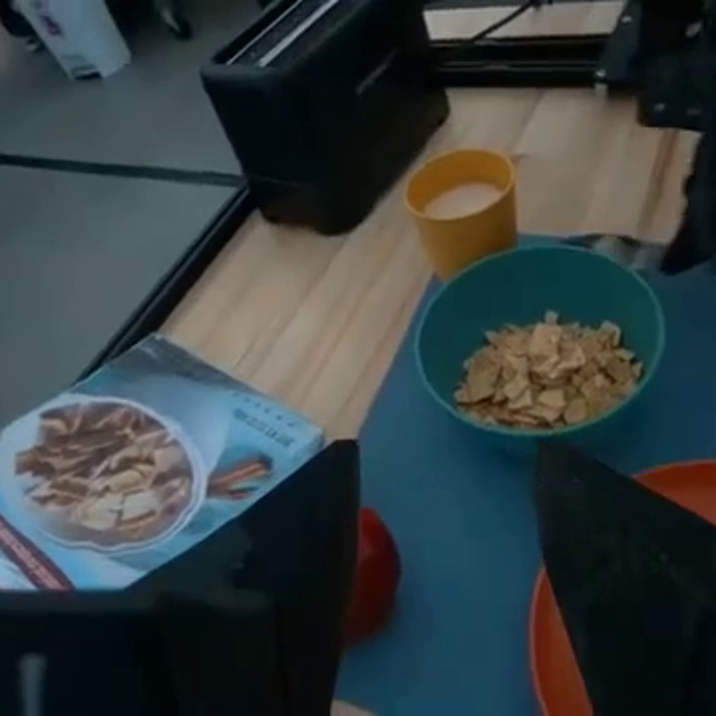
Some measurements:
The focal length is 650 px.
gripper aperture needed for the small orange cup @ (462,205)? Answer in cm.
7.8 cm
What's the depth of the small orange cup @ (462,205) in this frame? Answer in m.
0.476 m
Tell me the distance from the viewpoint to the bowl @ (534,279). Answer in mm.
462 mm
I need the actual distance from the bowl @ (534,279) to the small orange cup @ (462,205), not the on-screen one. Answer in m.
0.076 m
